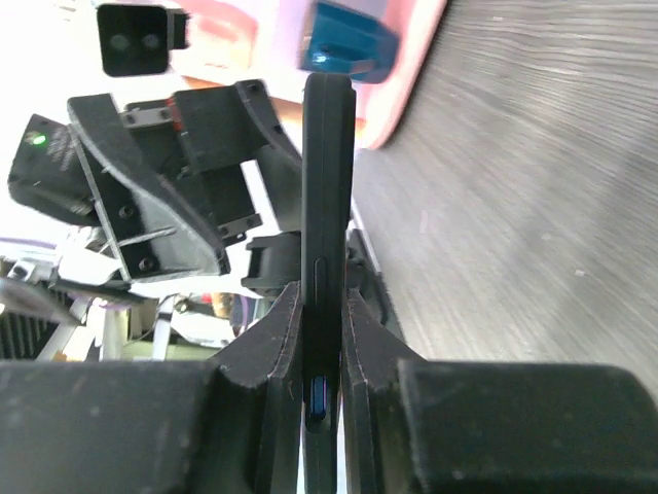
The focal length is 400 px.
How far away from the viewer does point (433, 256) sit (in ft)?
1.23

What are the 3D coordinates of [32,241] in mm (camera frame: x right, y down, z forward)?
(-571, -10, 763)

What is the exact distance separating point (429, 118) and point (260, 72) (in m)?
0.24

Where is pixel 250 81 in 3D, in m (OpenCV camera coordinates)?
(-0.051, -0.104, 0.255)

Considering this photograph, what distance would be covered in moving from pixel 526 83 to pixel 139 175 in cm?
26.2

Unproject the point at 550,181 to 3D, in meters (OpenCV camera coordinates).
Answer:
(0.135, -0.040, 0.246)

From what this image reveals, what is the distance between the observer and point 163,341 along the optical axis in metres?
0.84

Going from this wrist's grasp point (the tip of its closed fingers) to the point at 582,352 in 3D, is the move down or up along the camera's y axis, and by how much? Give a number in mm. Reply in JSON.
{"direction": "down", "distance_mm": 36}

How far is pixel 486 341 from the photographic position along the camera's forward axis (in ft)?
0.92

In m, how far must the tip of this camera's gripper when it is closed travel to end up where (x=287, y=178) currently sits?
0.11

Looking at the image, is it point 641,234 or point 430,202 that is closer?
point 641,234

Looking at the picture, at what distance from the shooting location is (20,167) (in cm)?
24.9

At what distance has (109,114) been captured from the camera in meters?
0.20

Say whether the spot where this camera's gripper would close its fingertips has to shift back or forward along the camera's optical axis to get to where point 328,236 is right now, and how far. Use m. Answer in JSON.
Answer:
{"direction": "back", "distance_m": 0.045}

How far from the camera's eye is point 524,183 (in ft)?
0.88

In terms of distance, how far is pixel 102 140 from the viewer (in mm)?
195

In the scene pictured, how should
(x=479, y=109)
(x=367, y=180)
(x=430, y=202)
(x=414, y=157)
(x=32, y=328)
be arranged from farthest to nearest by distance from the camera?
1. (x=32, y=328)
2. (x=367, y=180)
3. (x=414, y=157)
4. (x=430, y=202)
5. (x=479, y=109)

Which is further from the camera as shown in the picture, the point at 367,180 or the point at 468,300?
the point at 367,180

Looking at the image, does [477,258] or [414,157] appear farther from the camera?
[414,157]

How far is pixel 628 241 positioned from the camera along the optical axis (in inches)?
7.47

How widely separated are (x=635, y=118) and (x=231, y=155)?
222 millimetres

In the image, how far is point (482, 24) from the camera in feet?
1.17

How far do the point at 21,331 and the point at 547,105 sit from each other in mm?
4147

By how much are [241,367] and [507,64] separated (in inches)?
12.92

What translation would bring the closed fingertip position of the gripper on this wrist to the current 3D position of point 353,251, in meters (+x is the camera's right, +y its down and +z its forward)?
(0.035, -0.011, 0.426)

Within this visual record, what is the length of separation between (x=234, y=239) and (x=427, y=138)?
26.0 centimetres

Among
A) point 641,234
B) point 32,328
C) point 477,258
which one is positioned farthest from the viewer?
point 32,328
